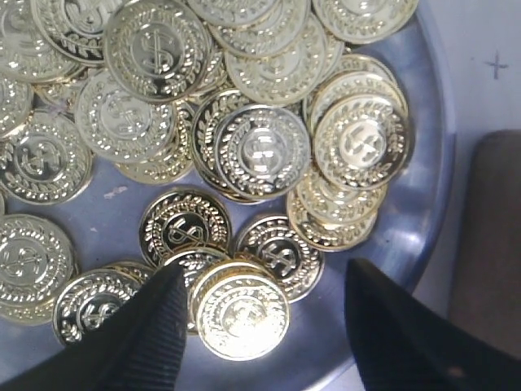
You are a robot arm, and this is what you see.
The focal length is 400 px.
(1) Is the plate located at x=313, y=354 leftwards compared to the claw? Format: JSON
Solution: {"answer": false}
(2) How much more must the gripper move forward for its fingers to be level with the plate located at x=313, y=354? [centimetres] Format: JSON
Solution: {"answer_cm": 1.7}
